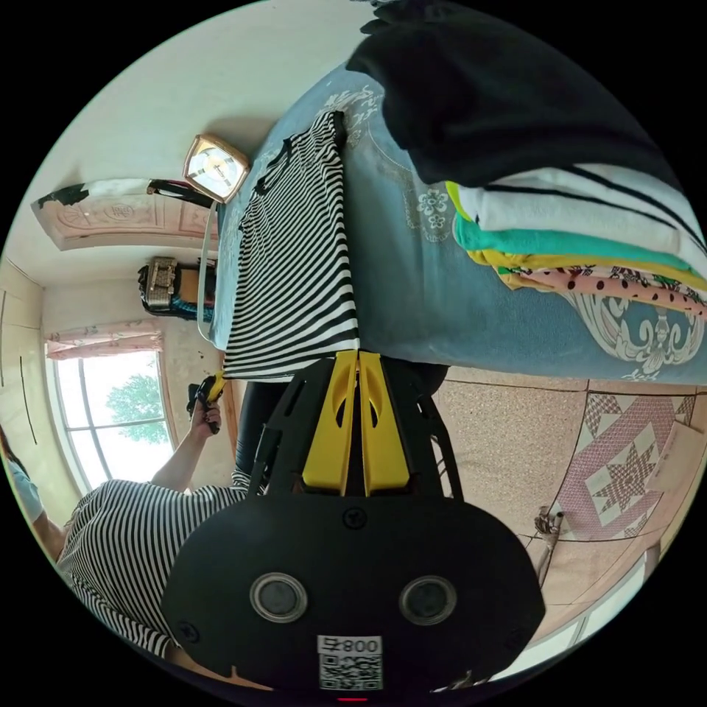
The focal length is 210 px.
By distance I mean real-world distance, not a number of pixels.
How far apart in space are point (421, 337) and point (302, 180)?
0.47 meters

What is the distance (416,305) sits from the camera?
0.23 meters

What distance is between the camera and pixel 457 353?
0.22 m

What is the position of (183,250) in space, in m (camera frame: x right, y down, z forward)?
(-1.898, -1.204, 1.594)

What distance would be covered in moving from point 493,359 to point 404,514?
0.688 ft

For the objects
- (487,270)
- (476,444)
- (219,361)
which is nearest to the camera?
(487,270)

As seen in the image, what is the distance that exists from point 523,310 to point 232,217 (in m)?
1.26

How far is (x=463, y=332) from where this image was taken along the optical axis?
197mm

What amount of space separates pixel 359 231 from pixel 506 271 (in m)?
0.22

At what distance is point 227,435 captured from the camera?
3.08 metres

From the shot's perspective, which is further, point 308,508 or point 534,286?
point 534,286

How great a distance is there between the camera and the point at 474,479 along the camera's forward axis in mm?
733

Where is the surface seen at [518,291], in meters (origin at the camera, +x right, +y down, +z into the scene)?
(0.153, -0.065, 0.153)

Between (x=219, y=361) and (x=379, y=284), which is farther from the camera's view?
(x=219, y=361)

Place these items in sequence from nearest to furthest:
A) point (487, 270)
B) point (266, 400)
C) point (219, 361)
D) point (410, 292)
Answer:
point (487, 270) < point (410, 292) < point (266, 400) < point (219, 361)

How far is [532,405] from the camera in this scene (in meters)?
0.57

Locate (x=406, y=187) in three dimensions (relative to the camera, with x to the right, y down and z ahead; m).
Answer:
(0.067, -0.232, 0.217)

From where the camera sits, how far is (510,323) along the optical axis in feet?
0.54

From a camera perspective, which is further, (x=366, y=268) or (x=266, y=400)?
(x=266, y=400)

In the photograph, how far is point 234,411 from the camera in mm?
3132

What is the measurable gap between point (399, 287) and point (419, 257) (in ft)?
0.14

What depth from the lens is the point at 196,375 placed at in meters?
2.73

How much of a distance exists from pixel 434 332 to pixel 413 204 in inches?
6.61
